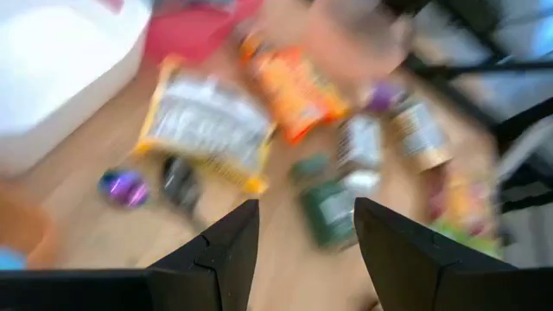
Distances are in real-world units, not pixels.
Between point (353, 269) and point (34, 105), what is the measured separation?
0.373 metres

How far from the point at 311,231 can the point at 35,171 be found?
0.271 m

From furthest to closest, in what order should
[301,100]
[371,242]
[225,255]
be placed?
1. [301,100]
2. [371,242]
3. [225,255]

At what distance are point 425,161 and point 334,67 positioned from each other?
0.206m

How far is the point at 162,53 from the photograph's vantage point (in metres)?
0.340

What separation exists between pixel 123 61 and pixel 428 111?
0.416m

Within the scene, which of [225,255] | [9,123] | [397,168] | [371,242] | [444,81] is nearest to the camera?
[225,255]

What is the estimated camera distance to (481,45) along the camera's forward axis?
0.711 metres

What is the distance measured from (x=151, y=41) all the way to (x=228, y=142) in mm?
178

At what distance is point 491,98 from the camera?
0.650 meters

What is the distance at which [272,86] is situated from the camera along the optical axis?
0.353 m

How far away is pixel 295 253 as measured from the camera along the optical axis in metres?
0.309

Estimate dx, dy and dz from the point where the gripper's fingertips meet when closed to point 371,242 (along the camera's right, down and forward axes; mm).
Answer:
(20, 8, -20)

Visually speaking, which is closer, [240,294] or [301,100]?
[240,294]

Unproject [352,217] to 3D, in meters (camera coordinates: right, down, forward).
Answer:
(0.081, 0.065, 0.308)

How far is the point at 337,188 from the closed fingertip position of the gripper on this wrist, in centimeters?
21.3

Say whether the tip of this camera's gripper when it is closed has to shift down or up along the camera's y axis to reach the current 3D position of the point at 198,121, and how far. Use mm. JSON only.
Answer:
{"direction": "up", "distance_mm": 55}

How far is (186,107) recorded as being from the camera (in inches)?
10.69

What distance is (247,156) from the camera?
0.294 m

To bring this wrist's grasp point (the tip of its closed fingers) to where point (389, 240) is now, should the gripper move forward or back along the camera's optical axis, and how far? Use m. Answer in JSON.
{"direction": "back", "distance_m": 0.031}

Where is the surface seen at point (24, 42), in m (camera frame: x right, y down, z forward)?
(-0.254, -0.116, 0.277)

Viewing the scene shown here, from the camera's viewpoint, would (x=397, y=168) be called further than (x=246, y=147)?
Yes

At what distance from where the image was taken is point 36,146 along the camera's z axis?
0.226m

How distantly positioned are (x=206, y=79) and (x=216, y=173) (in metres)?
0.104

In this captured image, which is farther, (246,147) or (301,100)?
(301,100)

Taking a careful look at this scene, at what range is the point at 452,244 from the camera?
0.220ft

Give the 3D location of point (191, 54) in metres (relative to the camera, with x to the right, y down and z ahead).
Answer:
(-0.112, -0.133, 0.358)
